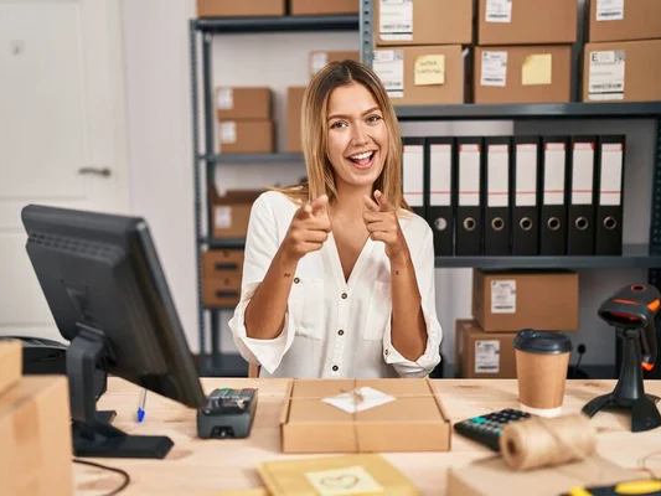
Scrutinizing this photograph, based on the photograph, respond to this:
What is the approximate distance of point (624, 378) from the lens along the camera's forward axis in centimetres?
103

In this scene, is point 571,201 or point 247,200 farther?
point 247,200

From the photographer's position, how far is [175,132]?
128 inches

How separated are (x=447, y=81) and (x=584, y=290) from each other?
37.5 inches

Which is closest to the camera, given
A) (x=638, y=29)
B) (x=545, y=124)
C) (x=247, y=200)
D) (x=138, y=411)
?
(x=138, y=411)

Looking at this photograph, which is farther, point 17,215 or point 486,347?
point 17,215

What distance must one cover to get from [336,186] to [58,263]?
831mm

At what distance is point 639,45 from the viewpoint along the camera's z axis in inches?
75.0

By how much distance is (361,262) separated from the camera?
4.86ft

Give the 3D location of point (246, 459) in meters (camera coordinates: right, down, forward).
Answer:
(-0.12, 0.29, 0.87)

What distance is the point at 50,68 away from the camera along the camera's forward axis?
127 inches

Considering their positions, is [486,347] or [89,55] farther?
[89,55]

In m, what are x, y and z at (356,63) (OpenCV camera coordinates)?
(0.06, -0.44, 1.51)

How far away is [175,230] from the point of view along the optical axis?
3.31 m

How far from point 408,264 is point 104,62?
2.48 meters

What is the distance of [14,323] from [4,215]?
0.59m

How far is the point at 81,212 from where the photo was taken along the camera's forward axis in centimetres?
85

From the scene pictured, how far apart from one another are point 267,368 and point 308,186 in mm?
483

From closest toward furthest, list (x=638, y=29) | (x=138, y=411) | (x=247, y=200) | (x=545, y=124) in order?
(x=138, y=411)
(x=638, y=29)
(x=545, y=124)
(x=247, y=200)

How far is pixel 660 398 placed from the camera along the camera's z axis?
3.61 ft

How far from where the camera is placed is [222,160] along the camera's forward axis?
9.58ft

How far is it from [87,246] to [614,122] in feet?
6.49

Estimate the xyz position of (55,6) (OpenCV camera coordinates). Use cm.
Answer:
(-139, -122, 317)
